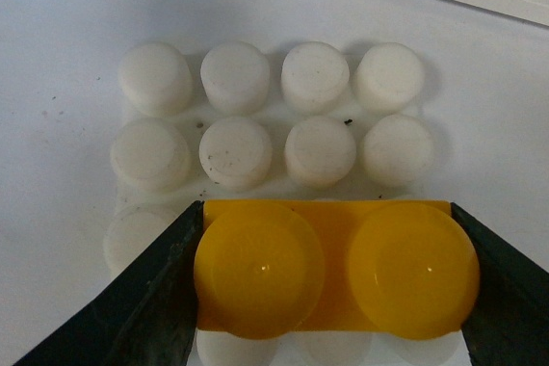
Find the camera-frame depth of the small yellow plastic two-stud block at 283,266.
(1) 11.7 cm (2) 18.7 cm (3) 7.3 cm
3
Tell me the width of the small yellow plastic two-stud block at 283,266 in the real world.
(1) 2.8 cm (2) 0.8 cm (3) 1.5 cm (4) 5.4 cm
1
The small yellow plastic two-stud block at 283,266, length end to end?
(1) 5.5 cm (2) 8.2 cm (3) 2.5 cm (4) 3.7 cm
1
